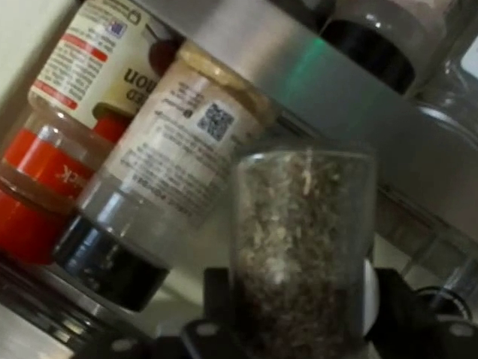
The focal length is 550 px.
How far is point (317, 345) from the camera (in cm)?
15.0
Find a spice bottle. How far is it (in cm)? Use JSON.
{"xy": [148, 199], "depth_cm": 19.2}
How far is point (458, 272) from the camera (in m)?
0.23
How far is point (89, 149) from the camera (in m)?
0.21
